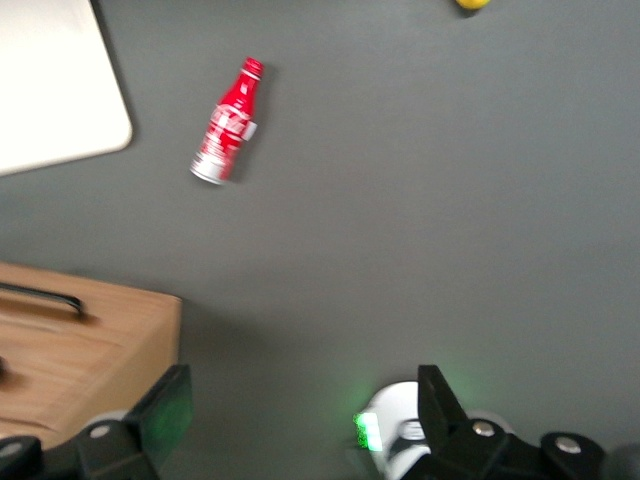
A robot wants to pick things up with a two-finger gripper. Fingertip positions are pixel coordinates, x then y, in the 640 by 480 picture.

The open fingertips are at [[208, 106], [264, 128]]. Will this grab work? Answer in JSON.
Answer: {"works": true}

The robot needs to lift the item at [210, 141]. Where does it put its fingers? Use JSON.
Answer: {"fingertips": [[212, 111], [257, 133]]}

